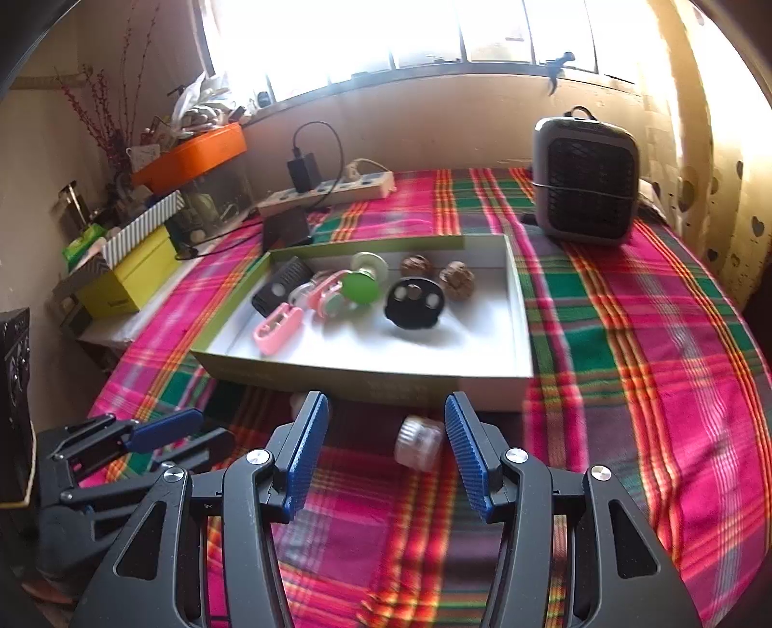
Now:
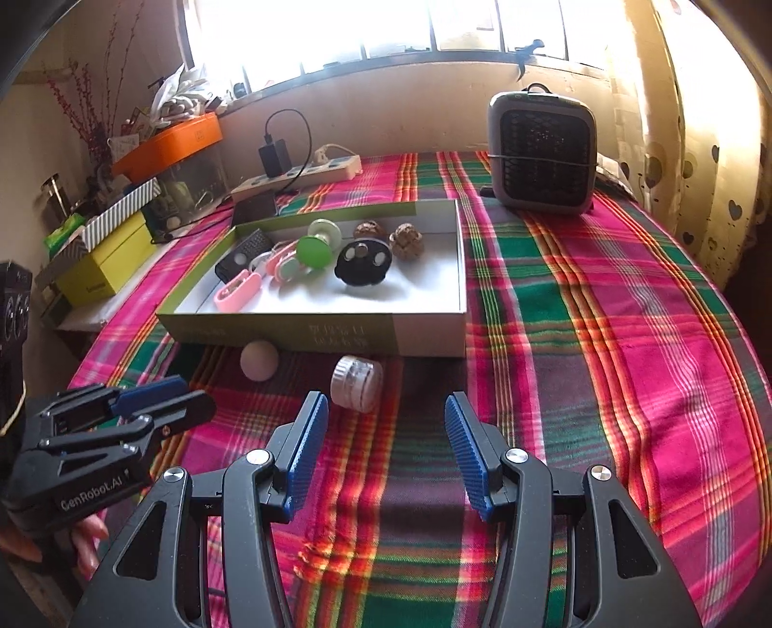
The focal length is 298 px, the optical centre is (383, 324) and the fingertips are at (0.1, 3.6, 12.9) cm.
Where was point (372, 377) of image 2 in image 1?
[436, 439]
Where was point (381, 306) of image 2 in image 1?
[436, 354]
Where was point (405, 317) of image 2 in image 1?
[473, 379]
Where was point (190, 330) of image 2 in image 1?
[230, 371]
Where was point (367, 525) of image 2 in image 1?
[429, 576]
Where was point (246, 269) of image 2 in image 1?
[286, 302]
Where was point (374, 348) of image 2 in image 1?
[433, 403]
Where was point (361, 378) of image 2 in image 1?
[428, 441]
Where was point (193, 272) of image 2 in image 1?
[227, 301]
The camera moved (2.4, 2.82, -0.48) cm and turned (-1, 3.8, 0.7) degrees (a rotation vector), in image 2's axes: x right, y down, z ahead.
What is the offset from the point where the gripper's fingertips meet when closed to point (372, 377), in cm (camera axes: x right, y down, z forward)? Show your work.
In image 1: (436, 439)
Lens distortion: too large to triangulate
Depth ~ 14.1 cm
Right of the camera = (x - centre x) * depth / focal length = (372 - 383) * 14.1 / 298 = -0.5 cm
Down from the camera = (y - centre y) * depth / focal length = (377 - 324) * 14.1 / 298 = 2.5 cm
Offset = (right, down, depth) - fingertips = (-0.5, 2.5, 14.1) - (0.1, 3.6, 12.9) = (-0.6, -1.1, 1.2) cm
Between the fingers? maybe
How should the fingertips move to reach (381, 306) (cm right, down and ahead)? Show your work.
In image 1: (436, 354)
Lens distortion: small
With the camera's turn undone = (436, 354) rotated by (1, -3.8, -0.7) degrees = (416, 348)
Disparity in y = 348 - 306 = 42 px
Pixels from centre = 348 - 324 = 24 px
Depth = (focal length * move down - pixels from centre * move ahead) / disparity = (298 * 2.82 - 24 * (-0.48)) / 42 = (840.36 - (-11.52)) / 42 = 851.88 / 42 = 20.3 cm
Right of the camera = (x - centre x) * depth / focal length = (381 - 383) * 20.3 / 298 = -0.1 cm
Down from the camera = (y - centre y) * depth / focal length = (306 - 324) * 20.3 / 298 = -1.2 cm
Offset = (right, down, depth) - fingertips = (-0.1, -1.2, 20.3) - (0.1, 3.6, 12.9) = (-0.2, -4.8, 7.4) cm
Between the fingers? no
